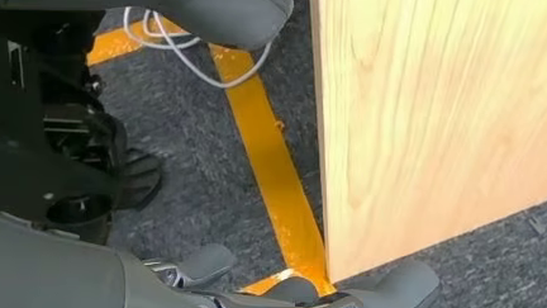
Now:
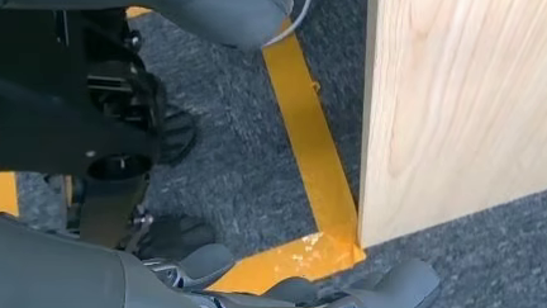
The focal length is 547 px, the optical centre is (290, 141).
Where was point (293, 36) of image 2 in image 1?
[256, 76]
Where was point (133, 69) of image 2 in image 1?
[90, 110]
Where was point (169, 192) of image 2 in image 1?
[135, 236]
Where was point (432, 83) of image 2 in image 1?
[381, 112]
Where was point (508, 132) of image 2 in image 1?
[462, 159]
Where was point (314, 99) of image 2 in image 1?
[279, 138]
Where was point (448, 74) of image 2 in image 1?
[396, 103]
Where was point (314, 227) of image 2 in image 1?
[283, 264]
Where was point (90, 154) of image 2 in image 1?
[48, 196]
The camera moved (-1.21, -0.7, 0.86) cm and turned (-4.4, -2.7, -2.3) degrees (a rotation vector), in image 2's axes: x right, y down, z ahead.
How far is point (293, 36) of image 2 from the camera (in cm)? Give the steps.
Match in image 1: (256, 76)
Lens distortion: small
Without the rotation = (256, 76) rotated by (4.4, 2.7, 2.3) degrees = (285, 32)
Shift in x = 285 - 293 = -8 px, too small to triangulate
Depth ≈ 87.0 cm
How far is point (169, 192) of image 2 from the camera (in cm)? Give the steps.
Match in image 1: (135, 236)
Lens distortion: small
Without the rotation = (135, 236) rotated by (4.4, 2.7, 2.3) degrees = (161, 187)
Shift in x = 161 - 169 = -8 px, too small to triangulate
Depth ≈ 78.5 cm
